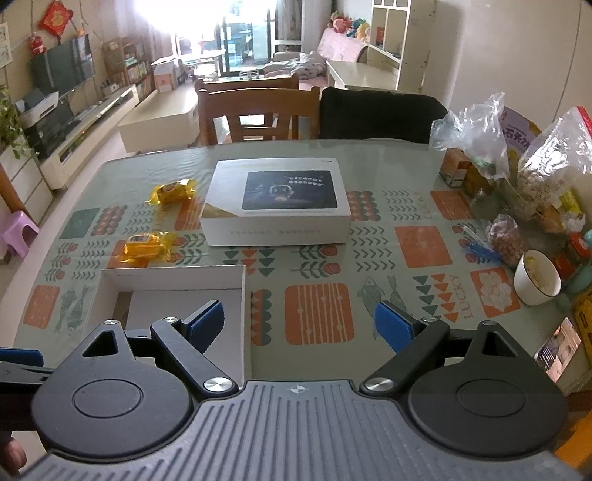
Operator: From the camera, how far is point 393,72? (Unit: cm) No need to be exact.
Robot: Point 393,72 sits about 153 centimetres away.
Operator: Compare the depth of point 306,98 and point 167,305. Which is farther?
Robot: point 306,98
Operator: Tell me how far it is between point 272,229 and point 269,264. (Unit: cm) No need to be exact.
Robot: About 6 centimetres.
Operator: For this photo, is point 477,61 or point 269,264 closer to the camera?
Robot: That's point 269,264.
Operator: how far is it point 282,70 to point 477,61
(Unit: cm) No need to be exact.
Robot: Approximately 225 centimetres.
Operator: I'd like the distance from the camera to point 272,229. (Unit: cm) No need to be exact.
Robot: Roughly 46 centimetres.
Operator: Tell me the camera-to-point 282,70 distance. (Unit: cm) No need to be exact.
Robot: I'd estimate 249 centimetres.
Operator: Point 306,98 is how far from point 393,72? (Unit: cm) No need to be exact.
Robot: About 118 centimetres, straight-line.
